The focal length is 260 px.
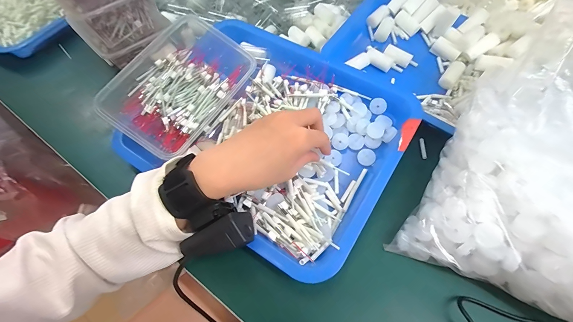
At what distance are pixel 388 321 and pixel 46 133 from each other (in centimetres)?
65.3

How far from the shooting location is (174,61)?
330 millimetres

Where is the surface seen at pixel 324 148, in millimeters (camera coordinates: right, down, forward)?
(42, -13, 289)

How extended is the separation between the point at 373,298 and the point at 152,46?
38.4 centimetres

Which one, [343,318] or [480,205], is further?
[343,318]

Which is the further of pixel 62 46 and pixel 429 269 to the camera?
pixel 62 46

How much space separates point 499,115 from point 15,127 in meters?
1.016

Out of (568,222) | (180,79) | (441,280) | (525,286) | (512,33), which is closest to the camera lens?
(568,222)

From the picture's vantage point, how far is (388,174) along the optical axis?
0.288m

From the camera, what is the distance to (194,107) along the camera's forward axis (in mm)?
317

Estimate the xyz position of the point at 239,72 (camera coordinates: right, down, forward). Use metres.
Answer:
(-0.062, -0.116, 0.343)

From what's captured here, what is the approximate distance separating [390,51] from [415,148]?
6.00 inches

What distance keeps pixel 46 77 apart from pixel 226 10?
353 mm

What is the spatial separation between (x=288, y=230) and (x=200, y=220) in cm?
8.8

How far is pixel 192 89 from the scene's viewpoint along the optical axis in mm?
334

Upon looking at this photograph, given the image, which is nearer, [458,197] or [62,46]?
[458,197]

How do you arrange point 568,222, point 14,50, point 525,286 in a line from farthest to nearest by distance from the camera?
point 14,50
point 525,286
point 568,222

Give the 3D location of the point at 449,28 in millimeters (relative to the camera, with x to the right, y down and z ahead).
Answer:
(250, -204, 402)

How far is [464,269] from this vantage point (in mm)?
249

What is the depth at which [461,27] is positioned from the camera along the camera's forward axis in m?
0.402

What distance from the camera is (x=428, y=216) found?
0.855 ft

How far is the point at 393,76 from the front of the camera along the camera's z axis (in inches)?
15.47

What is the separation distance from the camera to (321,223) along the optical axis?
0.283 meters
